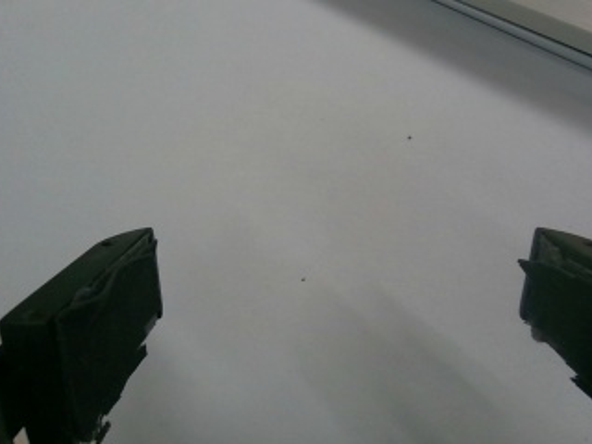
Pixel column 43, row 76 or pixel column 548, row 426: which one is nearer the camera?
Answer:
pixel column 548, row 426
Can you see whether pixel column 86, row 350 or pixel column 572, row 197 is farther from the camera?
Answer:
pixel column 572, row 197
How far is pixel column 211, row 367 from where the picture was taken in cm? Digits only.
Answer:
13.7
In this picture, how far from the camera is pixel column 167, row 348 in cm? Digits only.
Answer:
14.2
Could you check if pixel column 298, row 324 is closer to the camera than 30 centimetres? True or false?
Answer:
true
